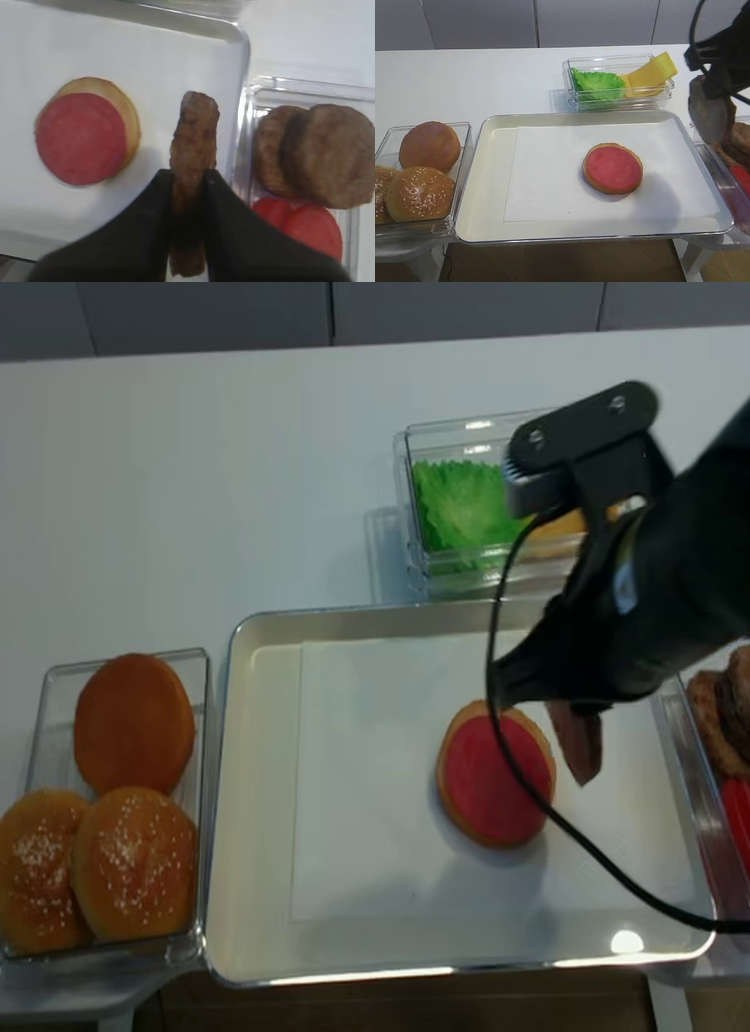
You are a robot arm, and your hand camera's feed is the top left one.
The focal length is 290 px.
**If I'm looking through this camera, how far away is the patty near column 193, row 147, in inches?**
~4.4 inches

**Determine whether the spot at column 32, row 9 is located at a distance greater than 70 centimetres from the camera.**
No

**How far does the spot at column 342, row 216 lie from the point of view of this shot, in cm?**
~28.7 centimetres

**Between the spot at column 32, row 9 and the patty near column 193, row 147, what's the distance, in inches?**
~10.9 inches

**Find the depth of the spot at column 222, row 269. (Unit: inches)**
~2.6 inches

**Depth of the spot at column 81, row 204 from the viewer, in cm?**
~27.8 centimetres

